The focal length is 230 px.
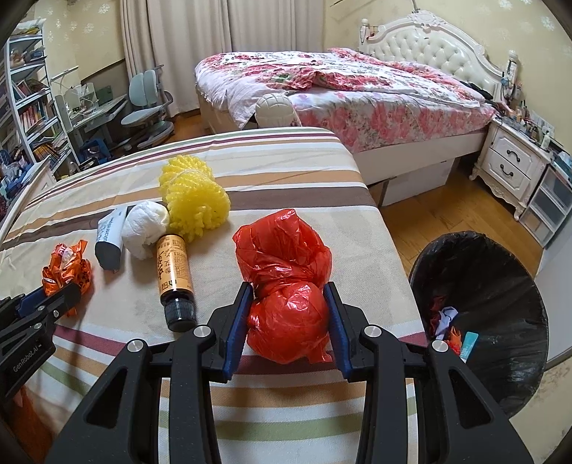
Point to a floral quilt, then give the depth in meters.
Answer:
(344, 86), 0.586 meters

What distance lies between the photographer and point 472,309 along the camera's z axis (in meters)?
0.273

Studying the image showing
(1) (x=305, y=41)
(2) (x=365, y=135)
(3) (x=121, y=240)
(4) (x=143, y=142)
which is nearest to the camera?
(3) (x=121, y=240)

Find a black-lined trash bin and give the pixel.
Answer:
(484, 315)

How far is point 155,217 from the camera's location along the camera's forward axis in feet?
0.471

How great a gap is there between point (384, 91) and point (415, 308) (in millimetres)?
795

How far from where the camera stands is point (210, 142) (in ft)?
1.027

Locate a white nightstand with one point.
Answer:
(510, 171)

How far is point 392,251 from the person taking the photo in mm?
168

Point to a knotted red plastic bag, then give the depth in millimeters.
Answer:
[286,286], 105 millimeters

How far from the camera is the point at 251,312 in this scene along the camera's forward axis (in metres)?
0.101

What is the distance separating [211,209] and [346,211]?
0.115 m

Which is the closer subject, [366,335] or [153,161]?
[366,335]

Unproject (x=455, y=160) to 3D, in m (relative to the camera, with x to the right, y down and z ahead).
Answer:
(1.204, -0.513, 1.236)

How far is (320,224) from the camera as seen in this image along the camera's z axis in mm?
188

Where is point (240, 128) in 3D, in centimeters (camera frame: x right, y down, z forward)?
(-11.9, -27.1, 54.8)

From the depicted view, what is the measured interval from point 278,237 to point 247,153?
0.201 metres

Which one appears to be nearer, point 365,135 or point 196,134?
point 365,135

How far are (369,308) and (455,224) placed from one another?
4.142 ft

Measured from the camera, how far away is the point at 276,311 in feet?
0.311

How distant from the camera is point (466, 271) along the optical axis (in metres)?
0.282
